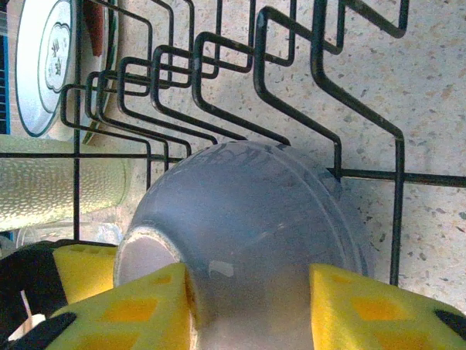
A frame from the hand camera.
If the arm jogs its gripper a bit to the right in the camera image, does that move it away from or toward the pale green textured tumbler near x=35, y=185?
away from
Which border of the image, right or left, is farther from the pale green textured tumbler near x=35, y=185?
right
